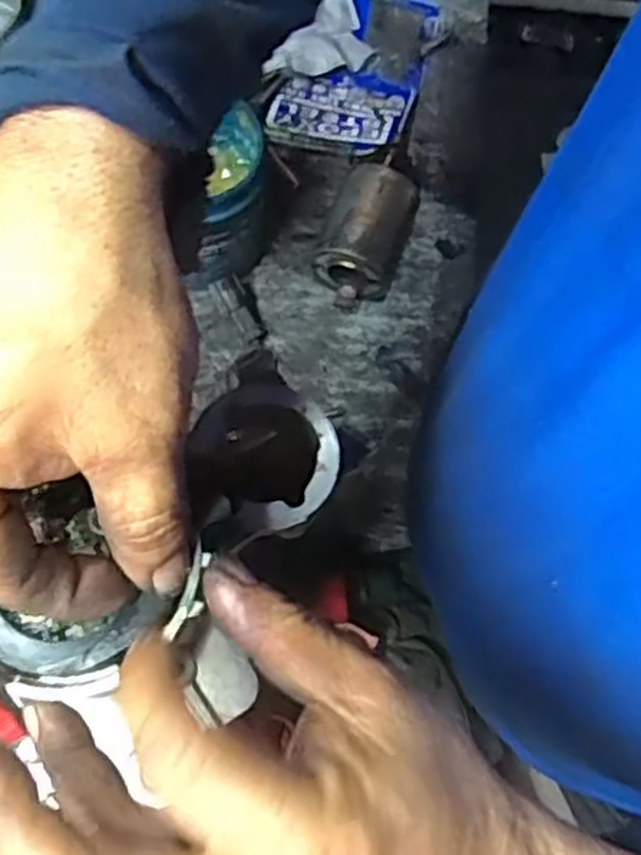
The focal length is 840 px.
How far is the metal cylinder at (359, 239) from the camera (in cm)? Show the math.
Endpoints: (397, 151), (339, 307)
Real size ≈ 11.1 cm
Size in pixels = √((397 - 339)² + (307 - 151)²) = 166 px
Distance = focal length × real size / size in pixels = 840 × 11.1 / 166 = 56.2 cm
